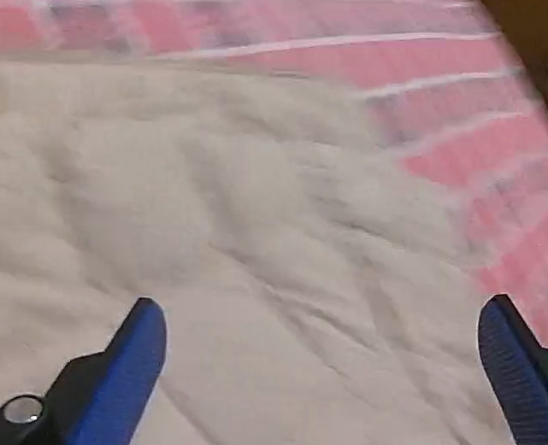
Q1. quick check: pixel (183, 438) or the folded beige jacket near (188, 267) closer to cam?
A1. It looks like pixel (183, 438) is nearer.

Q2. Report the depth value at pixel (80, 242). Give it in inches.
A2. Around 7.5 inches.

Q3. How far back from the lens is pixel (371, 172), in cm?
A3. Looks like 33.4 centimetres.

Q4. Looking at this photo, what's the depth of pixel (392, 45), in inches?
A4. I'd estimate 16.7 inches.

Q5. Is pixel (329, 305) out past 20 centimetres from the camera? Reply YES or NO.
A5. YES

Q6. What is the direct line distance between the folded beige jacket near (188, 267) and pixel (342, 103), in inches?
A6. Straight line: 7.3 inches.

